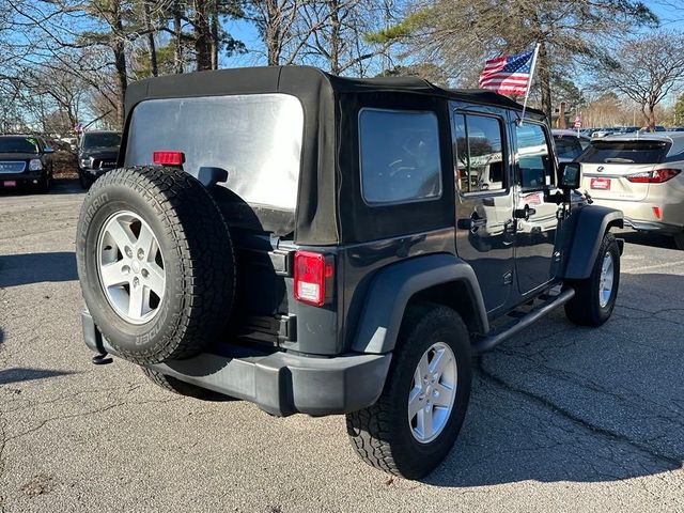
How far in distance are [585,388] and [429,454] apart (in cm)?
162

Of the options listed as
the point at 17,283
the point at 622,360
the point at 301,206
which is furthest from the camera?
the point at 17,283

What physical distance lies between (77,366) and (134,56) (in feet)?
46.3

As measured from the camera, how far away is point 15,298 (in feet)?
19.4

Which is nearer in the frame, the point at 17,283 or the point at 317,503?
the point at 317,503

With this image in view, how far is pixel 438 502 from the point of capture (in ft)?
9.09

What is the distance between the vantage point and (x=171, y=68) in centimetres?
1755

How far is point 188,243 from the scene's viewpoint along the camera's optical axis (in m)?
2.41

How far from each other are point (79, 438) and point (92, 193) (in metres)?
1.45

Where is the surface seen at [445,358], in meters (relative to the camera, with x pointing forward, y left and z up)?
(3.08, -0.55, -0.54)

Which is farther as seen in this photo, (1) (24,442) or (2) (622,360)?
(2) (622,360)

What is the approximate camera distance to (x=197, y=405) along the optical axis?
3.68 m

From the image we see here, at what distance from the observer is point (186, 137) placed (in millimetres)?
3094

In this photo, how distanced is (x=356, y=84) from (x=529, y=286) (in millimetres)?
2369

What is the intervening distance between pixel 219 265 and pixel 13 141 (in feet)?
55.8

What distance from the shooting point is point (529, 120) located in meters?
4.29

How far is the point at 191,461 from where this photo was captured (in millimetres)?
3070

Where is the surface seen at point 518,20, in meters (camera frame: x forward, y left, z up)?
(18.39, -5.58, 7.43)

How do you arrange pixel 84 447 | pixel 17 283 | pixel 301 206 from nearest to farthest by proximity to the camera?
1. pixel 301 206
2. pixel 84 447
3. pixel 17 283

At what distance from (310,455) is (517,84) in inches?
145

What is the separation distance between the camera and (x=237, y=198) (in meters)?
2.82

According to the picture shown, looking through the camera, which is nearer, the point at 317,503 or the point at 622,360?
the point at 317,503

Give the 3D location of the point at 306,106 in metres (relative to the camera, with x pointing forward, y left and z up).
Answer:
(2.59, 0.16, 0.67)
